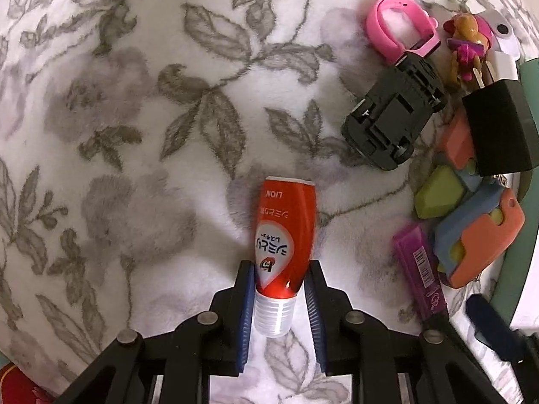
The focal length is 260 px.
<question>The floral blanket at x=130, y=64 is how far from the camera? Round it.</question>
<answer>It's 4 in away.</answer>
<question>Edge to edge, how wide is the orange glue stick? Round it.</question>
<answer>roughly 1 in</answer>
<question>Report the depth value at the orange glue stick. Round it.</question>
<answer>It's roughly 4 in from the lens.</answer>
